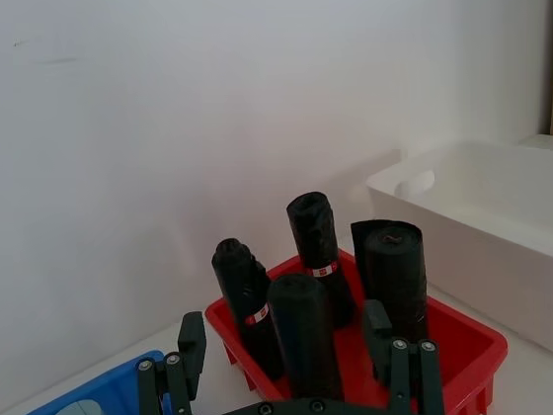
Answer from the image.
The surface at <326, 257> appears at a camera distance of 0.408 m.
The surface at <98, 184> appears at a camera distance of 0.435 m.
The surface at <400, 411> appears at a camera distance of 0.146 m.
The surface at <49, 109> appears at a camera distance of 0.389 m.
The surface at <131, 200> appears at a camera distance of 0.460 m.
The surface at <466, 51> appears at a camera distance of 0.671 m.
